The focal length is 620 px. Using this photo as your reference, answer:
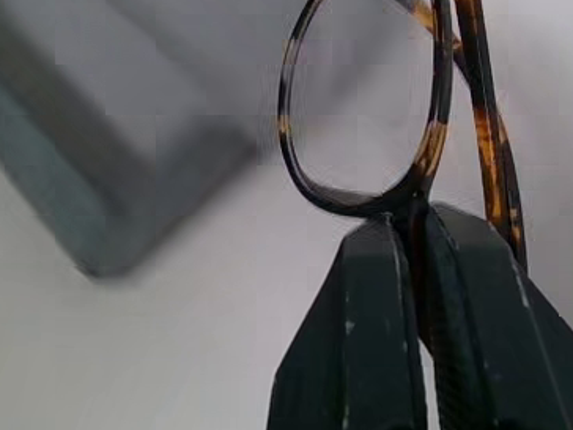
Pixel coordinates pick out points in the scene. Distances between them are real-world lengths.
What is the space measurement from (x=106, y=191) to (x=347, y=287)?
0.469 feet

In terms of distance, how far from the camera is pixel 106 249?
19.3 cm

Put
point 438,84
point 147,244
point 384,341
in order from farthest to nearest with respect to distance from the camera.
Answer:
point 147,244 > point 438,84 > point 384,341

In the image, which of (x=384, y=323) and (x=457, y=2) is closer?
(x=384, y=323)

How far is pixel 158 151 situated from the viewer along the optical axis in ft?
0.659

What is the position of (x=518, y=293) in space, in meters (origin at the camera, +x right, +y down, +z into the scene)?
(0.026, 0.009, 0.068)

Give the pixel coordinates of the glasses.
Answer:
(383, 106)

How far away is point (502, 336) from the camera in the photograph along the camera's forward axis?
0.207ft

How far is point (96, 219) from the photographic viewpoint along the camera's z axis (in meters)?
0.197

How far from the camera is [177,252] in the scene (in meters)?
0.188

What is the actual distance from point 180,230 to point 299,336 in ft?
0.405

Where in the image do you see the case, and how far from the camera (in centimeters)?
(92, 79), 21.8 centimeters

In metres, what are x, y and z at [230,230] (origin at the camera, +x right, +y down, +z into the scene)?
(-0.016, 0.005, 0.187)

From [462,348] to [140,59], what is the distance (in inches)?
7.10

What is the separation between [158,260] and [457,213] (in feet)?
0.392

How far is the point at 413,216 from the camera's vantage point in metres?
0.093

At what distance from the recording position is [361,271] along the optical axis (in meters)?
0.075

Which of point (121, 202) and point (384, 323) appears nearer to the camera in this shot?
point (384, 323)

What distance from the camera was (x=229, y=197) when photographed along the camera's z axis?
19.0cm
